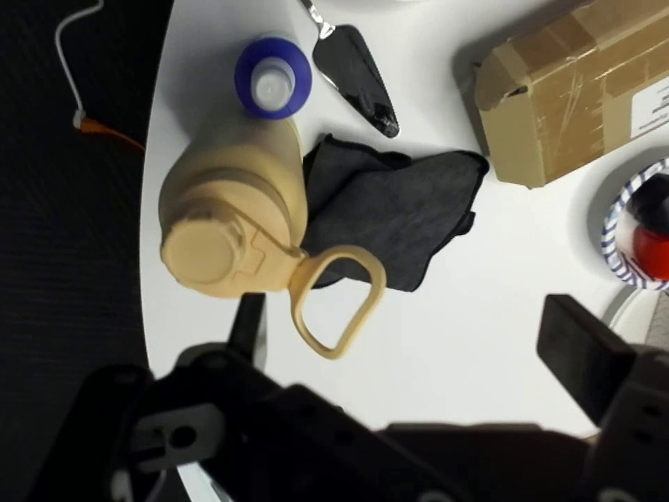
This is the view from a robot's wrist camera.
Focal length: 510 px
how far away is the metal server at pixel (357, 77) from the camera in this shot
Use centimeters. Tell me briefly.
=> The camera is separated from the metal server at pixel (357, 77) by 44.6 cm.
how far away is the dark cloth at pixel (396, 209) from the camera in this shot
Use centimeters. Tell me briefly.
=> The camera is separated from the dark cloth at pixel (396, 209) by 47.0 cm.
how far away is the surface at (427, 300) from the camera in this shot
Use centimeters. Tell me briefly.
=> The camera is separated from the surface at (427, 300) by 55.7 cm.
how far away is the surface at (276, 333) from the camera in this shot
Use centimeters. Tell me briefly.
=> The camera is separated from the surface at (276, 333) by 55.8 cm.
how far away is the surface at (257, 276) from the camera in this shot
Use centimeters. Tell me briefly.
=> The camera is separated from the surface at (257, 276) by 26.8 cm.
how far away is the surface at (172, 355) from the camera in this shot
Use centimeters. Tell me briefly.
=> The camera is separated from the surface at (172, 355) by 55.8 cm.
